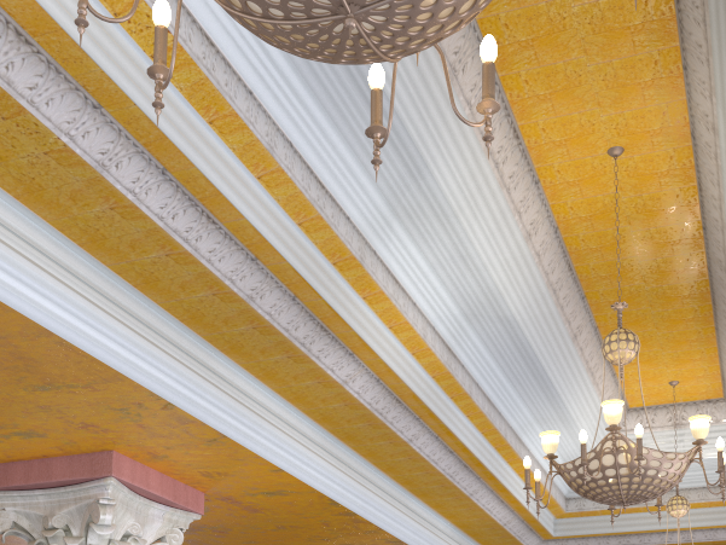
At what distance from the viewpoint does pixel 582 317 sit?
8.27 metres

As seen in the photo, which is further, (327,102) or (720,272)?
(720,272)

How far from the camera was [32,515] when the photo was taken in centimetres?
619

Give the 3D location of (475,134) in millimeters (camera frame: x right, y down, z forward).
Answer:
(587, -676, 5905)

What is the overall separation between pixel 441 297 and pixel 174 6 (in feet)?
9.85

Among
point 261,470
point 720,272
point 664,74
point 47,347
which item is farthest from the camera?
point 720,272

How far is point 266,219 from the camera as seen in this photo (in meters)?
5.16

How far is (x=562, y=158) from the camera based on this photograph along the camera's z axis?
6506 mm

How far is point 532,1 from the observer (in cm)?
538

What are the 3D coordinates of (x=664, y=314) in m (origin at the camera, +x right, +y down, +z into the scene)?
(2.36, 0.33, 8.40)

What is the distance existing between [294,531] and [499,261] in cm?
268

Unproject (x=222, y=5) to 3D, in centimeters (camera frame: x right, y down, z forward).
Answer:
(-28, -50, 230)

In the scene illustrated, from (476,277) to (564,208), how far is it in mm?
749

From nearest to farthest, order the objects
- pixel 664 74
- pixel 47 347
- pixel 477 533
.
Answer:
pixel 47 347 → pixel 664 74 → pixel 477 533

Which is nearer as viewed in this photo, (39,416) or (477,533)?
(39,416)

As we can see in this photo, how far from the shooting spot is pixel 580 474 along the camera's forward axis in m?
5.45

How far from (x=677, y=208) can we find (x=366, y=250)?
224cm

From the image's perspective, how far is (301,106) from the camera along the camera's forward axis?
5.08 metres

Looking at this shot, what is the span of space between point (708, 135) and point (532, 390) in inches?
118

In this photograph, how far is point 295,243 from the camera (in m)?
5.43

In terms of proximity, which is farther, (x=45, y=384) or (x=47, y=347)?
(x=45, y=384)

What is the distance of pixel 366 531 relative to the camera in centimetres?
786

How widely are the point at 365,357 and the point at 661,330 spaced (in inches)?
129
